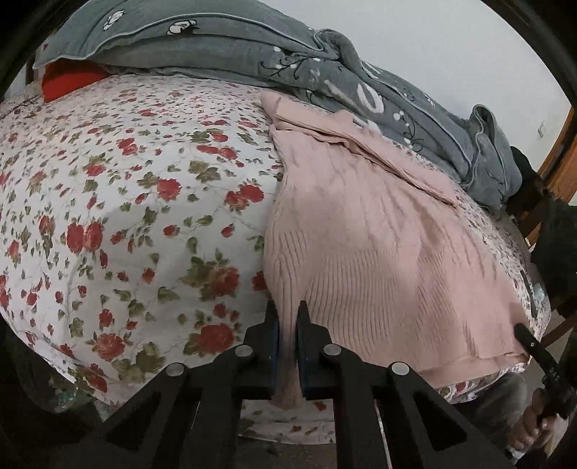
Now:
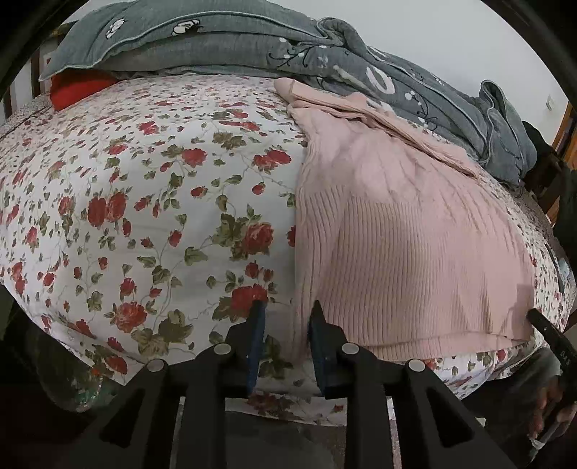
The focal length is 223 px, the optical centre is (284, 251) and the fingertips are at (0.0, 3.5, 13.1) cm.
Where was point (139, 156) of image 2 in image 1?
[116, 182]
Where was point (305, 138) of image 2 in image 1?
[281, 169]
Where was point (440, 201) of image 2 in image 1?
[415, 234]
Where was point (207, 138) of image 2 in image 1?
[183, 166]
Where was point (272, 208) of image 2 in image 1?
[240, 252]
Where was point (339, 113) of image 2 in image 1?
[322, 137]
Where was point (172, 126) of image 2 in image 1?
[151, 147]
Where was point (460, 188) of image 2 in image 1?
[436, 220]
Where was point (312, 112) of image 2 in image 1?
[294, 136]
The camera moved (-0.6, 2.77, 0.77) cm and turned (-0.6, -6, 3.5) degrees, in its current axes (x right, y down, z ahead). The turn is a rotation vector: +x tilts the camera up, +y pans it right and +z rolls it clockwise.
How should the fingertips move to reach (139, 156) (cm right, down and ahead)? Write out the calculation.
In image 1: (116, 182)
Lens distortion: too large to triangulate
Depth ≈ 13.9 cm
Right of the camera ≈ -11.7 cm
Down from the camera ≈ -7.6 cm
From the fingertips = (right, down, depth) - fingertips = (-11.7, -7.6, 13.9) - (0.0, 3.5, 13.1) = (-11.7, -11.1, 0.8) cm
Between the fingers? no
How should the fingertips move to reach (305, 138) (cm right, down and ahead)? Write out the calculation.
In image 1: (281, 169)
Lens distortion: too large to triangulate
Depth ≈ 19.4 cm
Right of the camera ≈ 2.0 cm
Down from the camera ≈ -10.8 cm
From the fingertips = (right, down, depth) - fingertips = (2.0, -10.8, 19.4) - (0.0, 3.5, 13.1) = (2.0, -14.3, 6.3) cm
Between the fingers? no
